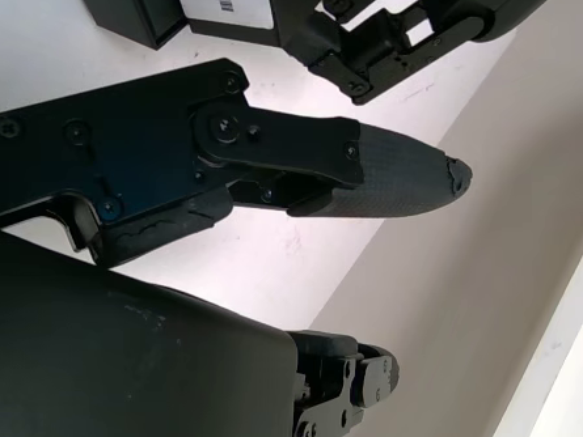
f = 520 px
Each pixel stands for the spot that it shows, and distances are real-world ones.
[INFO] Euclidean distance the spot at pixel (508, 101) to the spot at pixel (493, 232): 22.8 cm
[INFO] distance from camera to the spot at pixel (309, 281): 62.9 cm
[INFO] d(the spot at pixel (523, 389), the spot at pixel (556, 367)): 4.8 cm
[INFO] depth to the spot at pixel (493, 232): 79.0 cm
